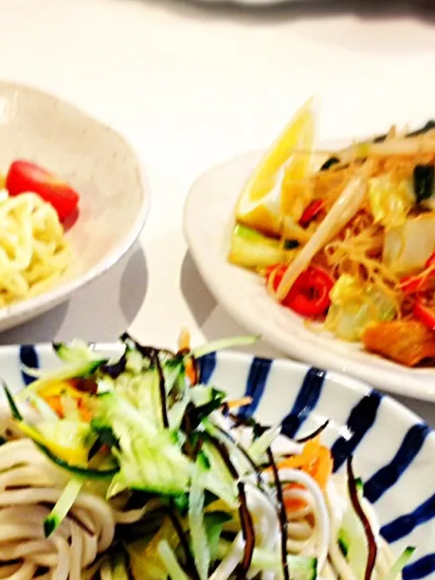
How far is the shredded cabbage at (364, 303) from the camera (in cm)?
32.8
